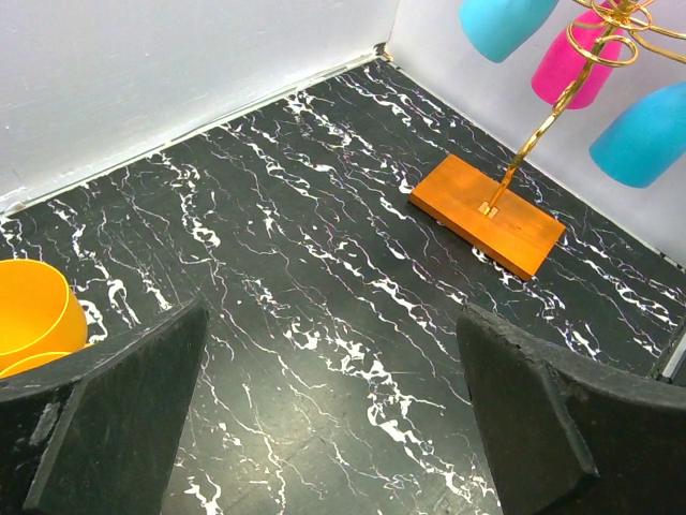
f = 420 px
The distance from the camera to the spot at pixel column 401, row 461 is 439 mm.
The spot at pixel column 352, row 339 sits 509 mm from the camera.
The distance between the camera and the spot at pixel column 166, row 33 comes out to 565 mm.
